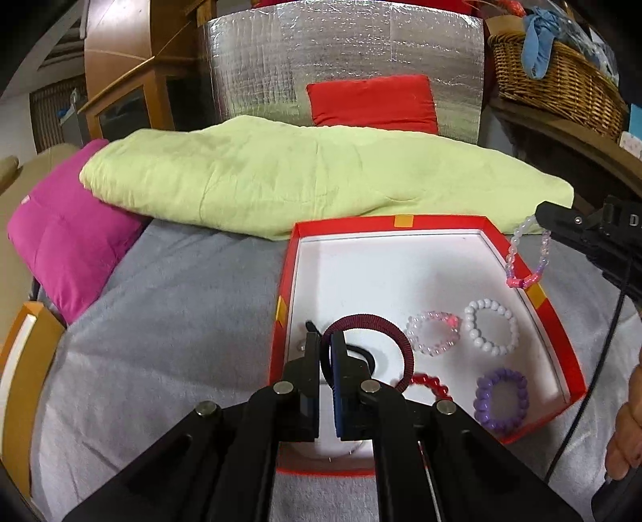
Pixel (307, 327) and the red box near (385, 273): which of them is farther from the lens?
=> the red box near (385, 273)
